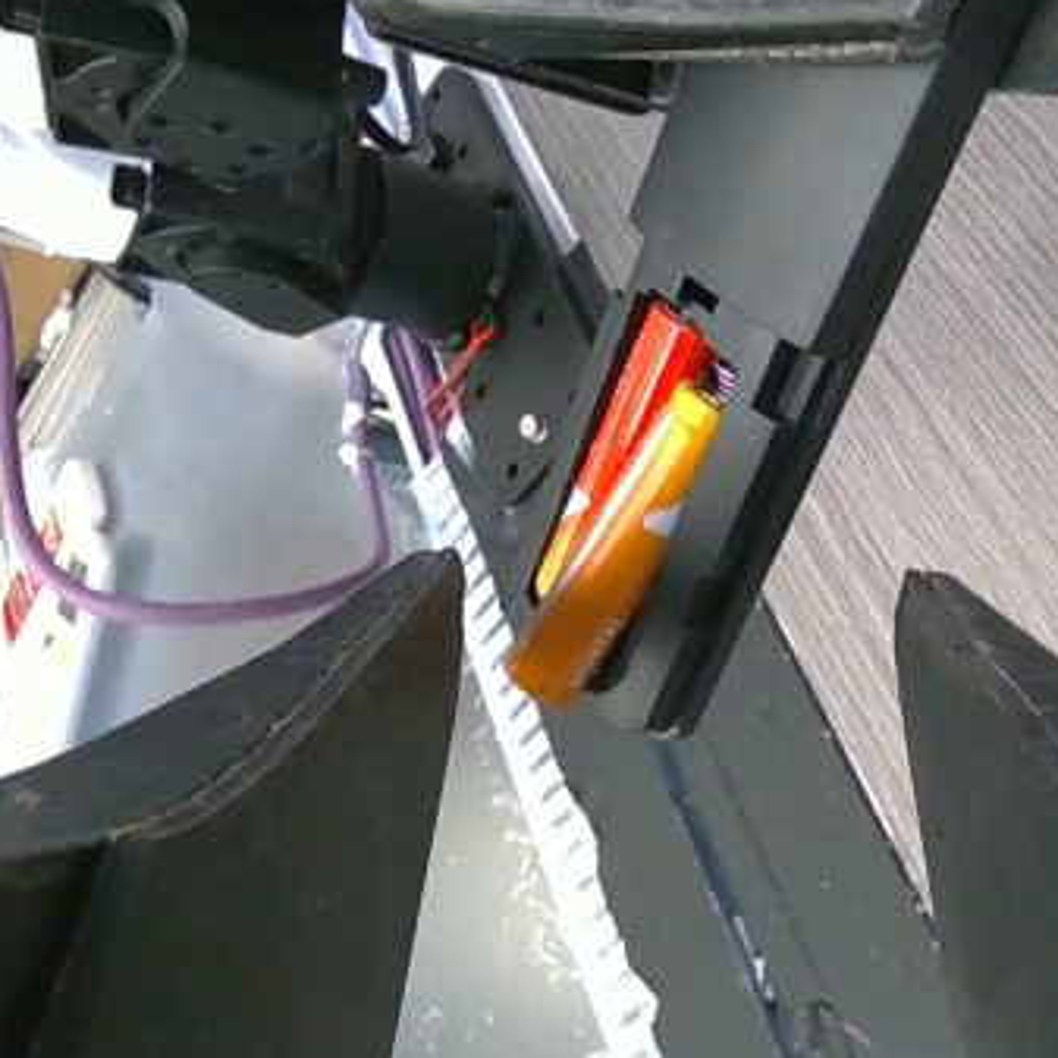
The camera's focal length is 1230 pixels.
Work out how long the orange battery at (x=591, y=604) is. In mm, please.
Approximately 43 mm.

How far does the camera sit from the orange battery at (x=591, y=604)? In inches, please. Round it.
Approximately 6 in.

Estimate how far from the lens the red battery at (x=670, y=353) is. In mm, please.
Approximately 146 mm.

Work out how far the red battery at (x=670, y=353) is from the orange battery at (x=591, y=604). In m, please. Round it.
Approximately 0.03 m.

